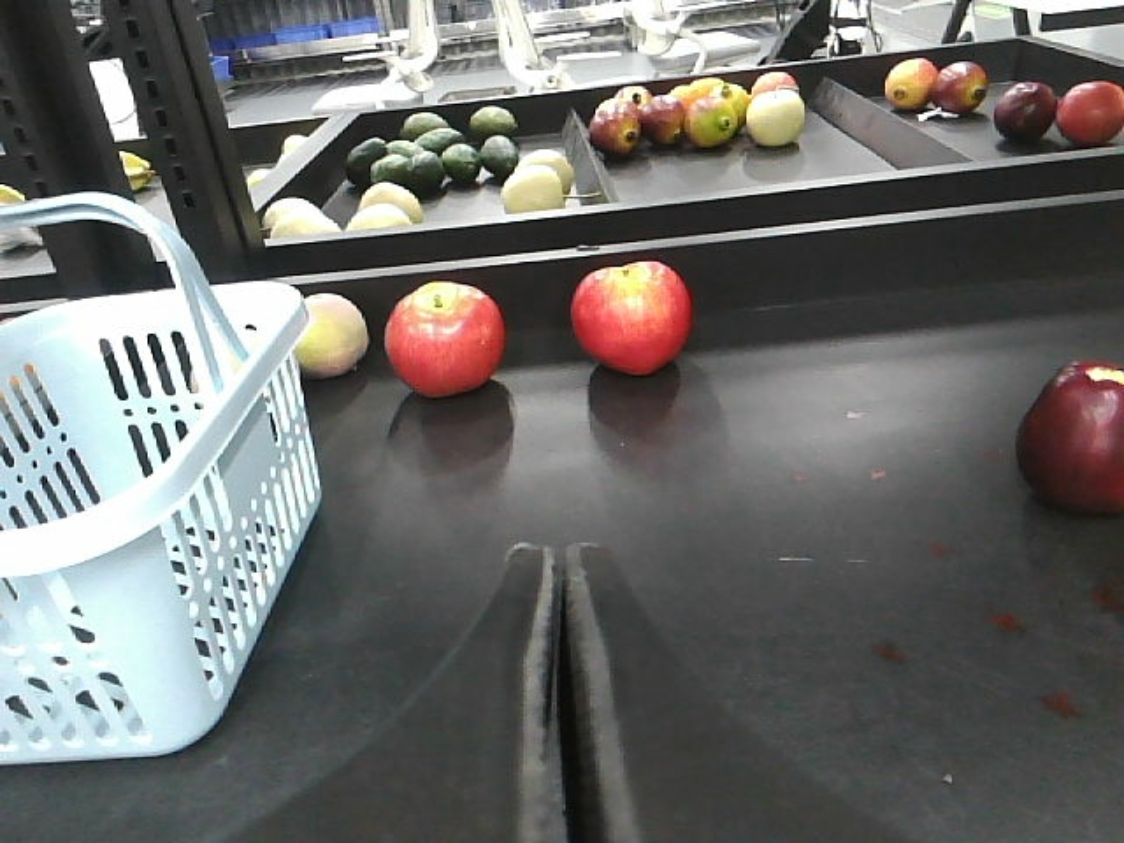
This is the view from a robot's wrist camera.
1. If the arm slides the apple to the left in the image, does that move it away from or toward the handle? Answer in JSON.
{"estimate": "toward"}
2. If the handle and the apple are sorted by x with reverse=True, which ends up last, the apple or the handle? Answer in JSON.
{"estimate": "the handle"}
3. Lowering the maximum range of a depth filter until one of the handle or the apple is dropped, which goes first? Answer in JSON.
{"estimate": "the apple"}
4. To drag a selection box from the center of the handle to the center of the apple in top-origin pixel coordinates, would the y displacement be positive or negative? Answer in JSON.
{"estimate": "positive"}
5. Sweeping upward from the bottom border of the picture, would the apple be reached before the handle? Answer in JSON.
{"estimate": "yes"}
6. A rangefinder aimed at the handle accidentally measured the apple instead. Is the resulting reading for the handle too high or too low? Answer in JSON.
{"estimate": "too high"}
